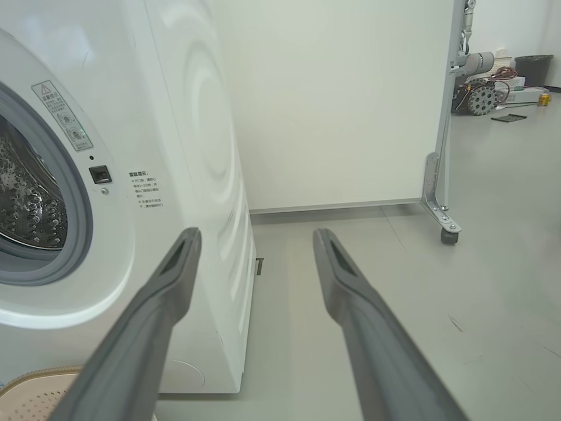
Q: Give the pixel coordinates of a white panel.
A: (339,99)
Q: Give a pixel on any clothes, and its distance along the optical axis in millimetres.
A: This photo doesn't show any clothes.
